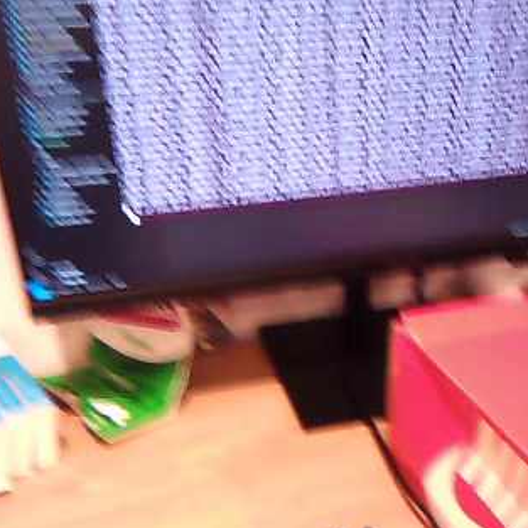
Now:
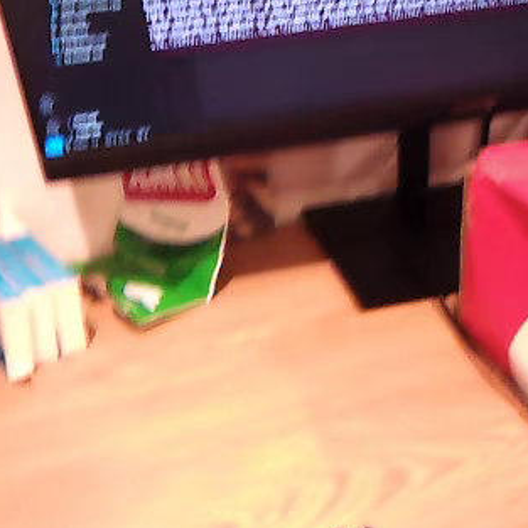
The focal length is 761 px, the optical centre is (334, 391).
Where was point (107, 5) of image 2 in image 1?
[92, 179]
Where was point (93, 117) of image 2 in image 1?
[75, 267]
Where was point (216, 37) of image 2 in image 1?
[186, 206]
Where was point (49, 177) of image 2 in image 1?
[33, 314]
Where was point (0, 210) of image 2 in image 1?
out of view
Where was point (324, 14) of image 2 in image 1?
[281, 189]
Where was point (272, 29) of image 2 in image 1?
[237, 200]
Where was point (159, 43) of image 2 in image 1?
[136, 209]
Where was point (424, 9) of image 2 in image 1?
[368, 186]
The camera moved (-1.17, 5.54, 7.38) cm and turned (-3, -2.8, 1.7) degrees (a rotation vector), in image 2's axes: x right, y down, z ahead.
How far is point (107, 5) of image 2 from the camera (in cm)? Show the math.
Match in image 1: (92, 179)
Lens distortion: small
Corrected for the turn = (92, 179) rotated by (3, 2.8, -1.7) degrees = (122, 146)
Shift in y = 146 − 5 = 141 px
Pixels from centre = 146 − 391 = -245 px
Depth = (focal length × move down − pixels from centre × move ahead) ÷ shift = (761 × 5.54 − (-245) × 7.38) ÷ 141 = (4215.94 − (-1808.1)) ÷ 141 = 6024.04 ÷ 141 = 42.7 cm
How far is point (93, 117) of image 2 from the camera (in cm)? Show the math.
Match in image 1: (75, 267)
Lens distortion: small
Corrected for the turn = (75, 267) rotated by (3, 2.8, -1.7) degrees = (109, 235)
Shift in y = 235 − 117 = 118 px
Pixels from centre = 235 − 391 = -156 px
Depth = (focal length × move down − pixels from centre × move ahead) ÷ shift = (761 × 5.54 − (-156) × 7.38) ÷ 118 = (4215.94 − (-1151.28)) ÷ 118 = 5367.22 ÷ 118 = 45.5 cm
